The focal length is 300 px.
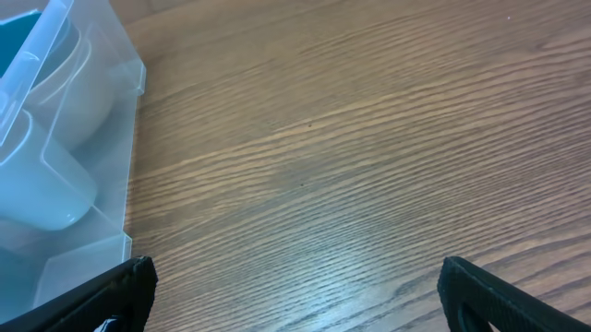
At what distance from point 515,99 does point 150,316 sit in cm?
33.8

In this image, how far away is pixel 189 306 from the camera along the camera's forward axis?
20.8cm

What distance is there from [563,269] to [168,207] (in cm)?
28.5

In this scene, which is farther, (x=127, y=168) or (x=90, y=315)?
(x=127, y=168)

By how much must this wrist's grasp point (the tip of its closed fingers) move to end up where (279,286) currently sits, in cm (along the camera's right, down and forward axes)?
(-0.9, 4.8, 11.0)

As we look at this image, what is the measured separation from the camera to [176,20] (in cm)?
48.3

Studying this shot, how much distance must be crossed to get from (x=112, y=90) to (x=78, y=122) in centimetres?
6.6

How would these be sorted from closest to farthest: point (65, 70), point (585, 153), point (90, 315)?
point (90, 315) < point (585, 153) < point (65, 70)

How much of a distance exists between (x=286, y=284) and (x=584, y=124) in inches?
10.11

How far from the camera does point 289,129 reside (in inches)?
11.37

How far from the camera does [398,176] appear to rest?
23.5 centimetres

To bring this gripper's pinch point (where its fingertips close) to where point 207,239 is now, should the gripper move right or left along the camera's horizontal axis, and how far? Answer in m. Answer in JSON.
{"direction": "left", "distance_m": 0.067}

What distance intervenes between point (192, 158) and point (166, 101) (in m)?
0.107

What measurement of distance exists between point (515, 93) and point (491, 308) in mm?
259

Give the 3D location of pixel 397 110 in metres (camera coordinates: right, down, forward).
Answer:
(0.097, -0.051, 0.276)

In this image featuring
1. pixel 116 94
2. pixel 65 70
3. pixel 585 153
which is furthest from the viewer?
pixel 116 94

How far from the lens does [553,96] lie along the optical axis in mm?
250

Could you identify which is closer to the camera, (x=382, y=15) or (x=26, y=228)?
(x=26, y=228)

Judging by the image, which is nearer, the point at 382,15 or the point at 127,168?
the point at 127,168

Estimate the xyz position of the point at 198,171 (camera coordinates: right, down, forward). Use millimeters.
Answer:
(-89, 6, 282)

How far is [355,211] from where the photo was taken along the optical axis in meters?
0.226

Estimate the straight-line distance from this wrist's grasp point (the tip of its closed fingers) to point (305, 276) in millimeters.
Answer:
118

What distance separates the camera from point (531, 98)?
25.4 centimetres

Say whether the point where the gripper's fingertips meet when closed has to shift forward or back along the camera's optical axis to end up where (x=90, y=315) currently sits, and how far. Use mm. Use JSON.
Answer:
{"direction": "back", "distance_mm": 28}

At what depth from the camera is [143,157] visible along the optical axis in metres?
0.308

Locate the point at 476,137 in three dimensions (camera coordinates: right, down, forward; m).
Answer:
(0.150, -0.022, 0.242)

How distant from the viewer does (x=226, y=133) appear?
0.996ft
